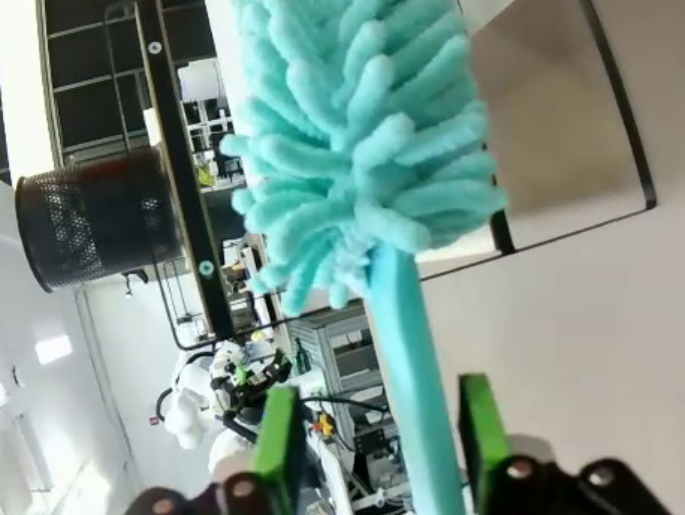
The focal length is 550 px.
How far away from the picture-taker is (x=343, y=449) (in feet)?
8.821

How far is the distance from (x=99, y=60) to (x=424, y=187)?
7.170 m

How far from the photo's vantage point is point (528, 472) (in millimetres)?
105

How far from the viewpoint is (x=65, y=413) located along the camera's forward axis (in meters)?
4.297

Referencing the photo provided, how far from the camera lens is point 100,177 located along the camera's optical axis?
1.070 ft

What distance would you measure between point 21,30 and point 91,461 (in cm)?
485.9

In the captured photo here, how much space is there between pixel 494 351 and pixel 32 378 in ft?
13.539

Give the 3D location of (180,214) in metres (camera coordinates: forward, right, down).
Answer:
(0.309, -0.095, -0.025)

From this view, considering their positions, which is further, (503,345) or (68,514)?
(68,514)

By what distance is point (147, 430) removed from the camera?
20.805ft

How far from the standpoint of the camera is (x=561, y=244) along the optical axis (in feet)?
1.655

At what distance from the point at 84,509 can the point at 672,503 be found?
4597 mm

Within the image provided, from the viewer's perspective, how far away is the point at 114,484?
5137 millimetres

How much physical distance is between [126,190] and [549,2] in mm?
377

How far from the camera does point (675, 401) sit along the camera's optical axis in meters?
0.390

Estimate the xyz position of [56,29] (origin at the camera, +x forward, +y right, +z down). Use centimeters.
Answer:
(573.1, -352.7, -286.9)

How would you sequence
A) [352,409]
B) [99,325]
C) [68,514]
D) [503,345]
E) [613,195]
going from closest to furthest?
[613,195]
[503,345]
[352,409]
[68,514]
[99,325]

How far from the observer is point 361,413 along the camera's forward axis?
257.2cm

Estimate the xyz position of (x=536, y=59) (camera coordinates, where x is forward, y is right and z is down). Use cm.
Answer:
(45.7, 18.0, -18.1)

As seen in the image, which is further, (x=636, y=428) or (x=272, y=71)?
(x=636, y=428)

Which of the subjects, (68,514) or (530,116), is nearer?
(530,116)

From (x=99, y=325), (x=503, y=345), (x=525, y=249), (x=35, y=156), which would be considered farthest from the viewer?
(x=99, y=325)

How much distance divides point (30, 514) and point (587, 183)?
3604 millimetres
